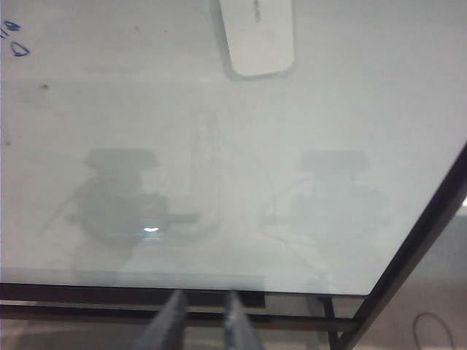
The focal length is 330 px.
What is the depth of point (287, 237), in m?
0.563
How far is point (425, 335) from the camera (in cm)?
109.3
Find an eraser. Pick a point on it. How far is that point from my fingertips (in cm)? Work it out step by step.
Where the fingertips would meet: at (206, 303), depth ≈ 9.6 cm
Eraser: at (259, 37), depth ≈ 33.2 cm
Ahead = object depth - fingertip depth = 33.2 - 9.6 = 23.6 cm
Right of the fingertips ≈ 3.1 cm
Down from the fingertips ≈ -17.3 cm
Total distance = sqrt(ahead^2 + right^2 + down^2) = sqrt(23.6^2 + 3.1^2 + (-17.3)^2) = 29.4 cm
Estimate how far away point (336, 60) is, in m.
0.350
